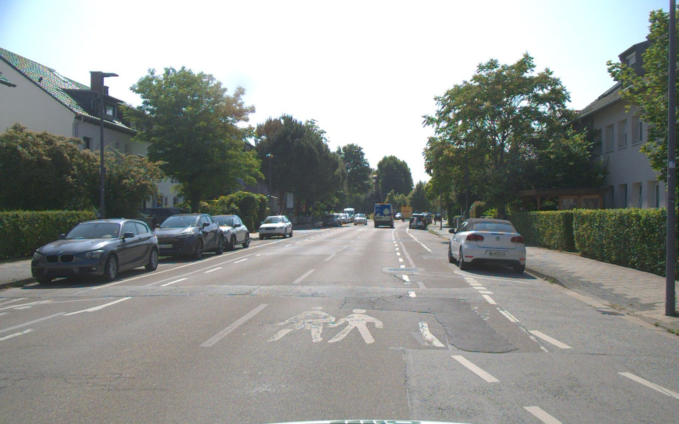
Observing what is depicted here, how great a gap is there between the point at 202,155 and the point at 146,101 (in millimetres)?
5034

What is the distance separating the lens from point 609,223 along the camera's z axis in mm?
16650

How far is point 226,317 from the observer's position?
8139mm

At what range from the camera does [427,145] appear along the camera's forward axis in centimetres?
3854

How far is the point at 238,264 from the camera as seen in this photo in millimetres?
17372

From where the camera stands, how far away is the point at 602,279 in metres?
13.0

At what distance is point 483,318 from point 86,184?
21155mm

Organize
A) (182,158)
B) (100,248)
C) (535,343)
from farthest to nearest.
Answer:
1. (182,158)
2. (100,248)
3. (535,343)

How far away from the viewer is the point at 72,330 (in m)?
7.36

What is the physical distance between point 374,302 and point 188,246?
1094cm

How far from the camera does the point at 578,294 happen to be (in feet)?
37.4

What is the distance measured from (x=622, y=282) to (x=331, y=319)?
772cm

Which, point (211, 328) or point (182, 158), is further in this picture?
point (182, 158)

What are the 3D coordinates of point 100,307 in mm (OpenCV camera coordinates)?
(-4066, 1572, 9488)

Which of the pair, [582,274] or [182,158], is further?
[182,158]

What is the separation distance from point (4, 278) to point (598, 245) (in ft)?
53.8

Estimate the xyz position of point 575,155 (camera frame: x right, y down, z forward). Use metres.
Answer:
(11.62, -2.53, 28.75)

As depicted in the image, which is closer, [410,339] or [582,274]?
[410,339]

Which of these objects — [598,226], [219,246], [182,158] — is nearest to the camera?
[598,226]

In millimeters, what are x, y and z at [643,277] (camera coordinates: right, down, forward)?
(6754, 1485, 12928)

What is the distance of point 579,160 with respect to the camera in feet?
96.3

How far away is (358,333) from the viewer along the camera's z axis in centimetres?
699

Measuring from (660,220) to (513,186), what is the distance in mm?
17565
